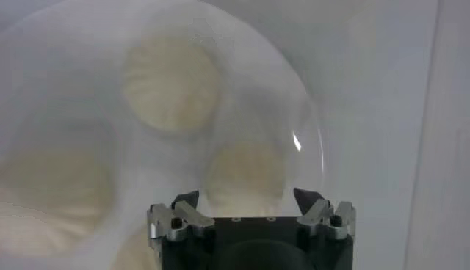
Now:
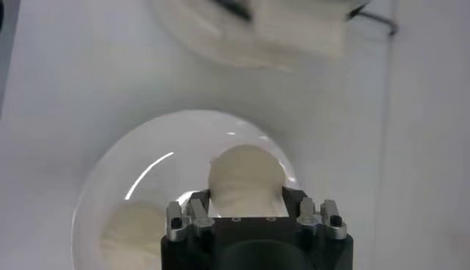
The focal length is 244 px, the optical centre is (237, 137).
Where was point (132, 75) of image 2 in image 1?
out of view
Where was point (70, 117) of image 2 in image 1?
out of view
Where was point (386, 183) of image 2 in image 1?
[429, 147]
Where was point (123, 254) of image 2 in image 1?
[29, 232]
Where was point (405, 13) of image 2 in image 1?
out of view
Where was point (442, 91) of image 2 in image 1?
out of view
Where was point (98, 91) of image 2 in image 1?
out of view
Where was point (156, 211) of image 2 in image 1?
[91, 164]
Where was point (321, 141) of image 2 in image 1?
[348, 81]
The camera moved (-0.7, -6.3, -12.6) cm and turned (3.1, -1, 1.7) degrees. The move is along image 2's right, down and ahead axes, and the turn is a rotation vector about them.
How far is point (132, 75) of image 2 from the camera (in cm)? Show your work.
In image 1: out of view, so can't triangulate
Estimated depth ≈ 32.2 cm
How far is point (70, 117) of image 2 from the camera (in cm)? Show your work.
In image 1: out of view, so can't triangulate
Estimated depth ≈ 29.8 cm
